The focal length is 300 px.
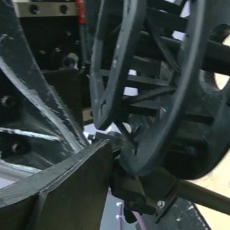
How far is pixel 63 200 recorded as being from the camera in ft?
0.33

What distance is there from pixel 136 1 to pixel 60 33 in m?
0.14

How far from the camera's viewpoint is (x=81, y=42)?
0.23 meters

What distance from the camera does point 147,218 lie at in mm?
565

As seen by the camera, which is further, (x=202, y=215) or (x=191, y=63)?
(x=202, y=215)

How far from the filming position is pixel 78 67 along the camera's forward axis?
0.766ft

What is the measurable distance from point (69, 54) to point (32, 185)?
147 millimetres

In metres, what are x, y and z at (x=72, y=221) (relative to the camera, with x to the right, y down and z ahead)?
(-0.014, 0.035, 0.106)

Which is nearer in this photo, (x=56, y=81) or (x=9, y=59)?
(x=9, y=59)

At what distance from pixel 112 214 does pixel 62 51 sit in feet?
1.72

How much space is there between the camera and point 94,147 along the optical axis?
14.1 centimetres

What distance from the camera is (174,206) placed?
1.690 ft

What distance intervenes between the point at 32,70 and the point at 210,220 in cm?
37.0

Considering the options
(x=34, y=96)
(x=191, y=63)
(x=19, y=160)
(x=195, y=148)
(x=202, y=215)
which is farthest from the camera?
(x=202, y=215)

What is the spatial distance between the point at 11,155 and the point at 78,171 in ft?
0.34

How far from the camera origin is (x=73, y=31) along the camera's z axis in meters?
0.23

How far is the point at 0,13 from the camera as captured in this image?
0.576 feet

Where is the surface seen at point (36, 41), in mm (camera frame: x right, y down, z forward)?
(-51, -50, 217)

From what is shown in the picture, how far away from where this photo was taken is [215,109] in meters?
0.12

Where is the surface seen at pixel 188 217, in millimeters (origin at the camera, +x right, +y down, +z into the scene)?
(118, 168, 475)

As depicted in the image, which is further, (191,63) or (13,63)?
(13,63)

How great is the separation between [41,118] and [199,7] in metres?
0.12

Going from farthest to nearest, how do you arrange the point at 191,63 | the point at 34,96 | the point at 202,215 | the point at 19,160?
the point at 202,215
the point at 19,160
the point at 34,96
the point at 191,63
